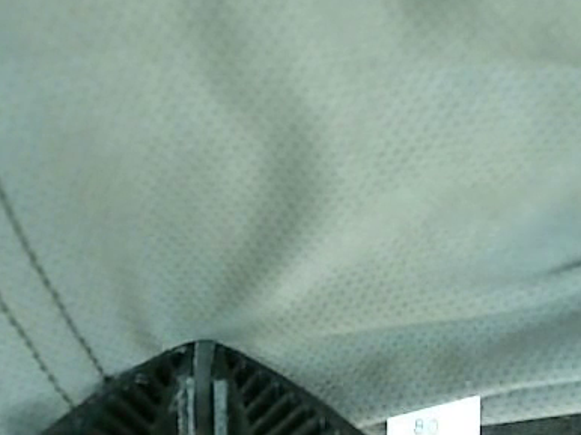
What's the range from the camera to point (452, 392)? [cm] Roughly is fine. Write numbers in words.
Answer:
thirteen centimetres
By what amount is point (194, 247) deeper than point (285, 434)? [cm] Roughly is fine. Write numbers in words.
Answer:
two centimetres
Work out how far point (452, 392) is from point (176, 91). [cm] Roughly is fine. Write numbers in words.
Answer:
seven centimetres
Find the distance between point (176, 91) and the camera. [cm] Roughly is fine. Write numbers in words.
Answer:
eleven centimetres
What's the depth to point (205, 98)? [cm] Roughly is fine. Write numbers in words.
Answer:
eleven centimetres
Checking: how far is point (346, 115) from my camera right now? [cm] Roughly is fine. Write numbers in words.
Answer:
eleven centimetres
